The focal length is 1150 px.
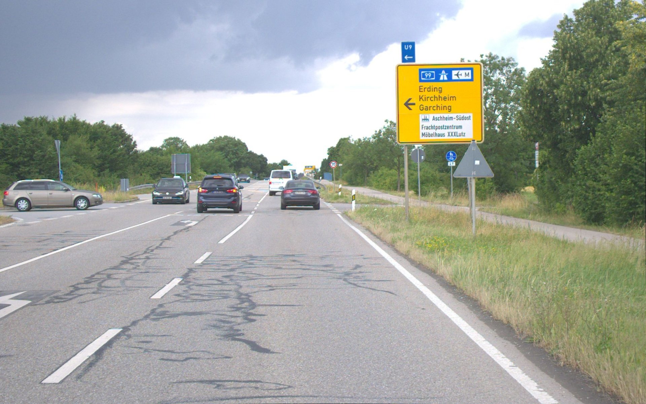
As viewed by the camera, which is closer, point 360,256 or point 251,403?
point 251,403

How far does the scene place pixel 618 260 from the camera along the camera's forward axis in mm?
14775

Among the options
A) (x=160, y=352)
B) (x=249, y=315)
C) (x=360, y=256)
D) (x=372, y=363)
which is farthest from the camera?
(x=360, y=256)

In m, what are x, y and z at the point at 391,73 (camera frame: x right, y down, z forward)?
(2.11, -3.69, 34.37)

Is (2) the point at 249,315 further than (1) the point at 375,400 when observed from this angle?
Yes

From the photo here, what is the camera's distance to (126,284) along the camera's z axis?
16.2 metres

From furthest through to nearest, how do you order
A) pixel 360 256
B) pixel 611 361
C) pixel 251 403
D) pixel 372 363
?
pixel 360 256, pixel 372 363, pixel 611 361, pixel 251 403

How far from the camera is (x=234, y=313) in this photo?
12774 mm

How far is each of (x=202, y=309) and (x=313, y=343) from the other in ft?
9.90

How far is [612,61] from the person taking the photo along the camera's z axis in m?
41.5

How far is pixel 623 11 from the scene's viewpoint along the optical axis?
141 ft

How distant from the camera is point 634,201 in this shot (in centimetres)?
3290

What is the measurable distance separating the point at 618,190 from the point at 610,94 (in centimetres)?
341

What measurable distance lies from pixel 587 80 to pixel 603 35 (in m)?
2.74

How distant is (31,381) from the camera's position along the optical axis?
860 cm

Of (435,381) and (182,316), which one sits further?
(182,316)

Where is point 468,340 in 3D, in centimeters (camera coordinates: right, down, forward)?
(137, 131, 1067)

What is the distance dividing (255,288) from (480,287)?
3.23 metres

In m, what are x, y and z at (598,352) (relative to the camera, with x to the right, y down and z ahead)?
(2.13, 1.18, 8.84)

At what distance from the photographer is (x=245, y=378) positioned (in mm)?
8607

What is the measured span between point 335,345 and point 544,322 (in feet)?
6.43

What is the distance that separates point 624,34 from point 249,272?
96.8ft

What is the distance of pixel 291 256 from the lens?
70.9ft
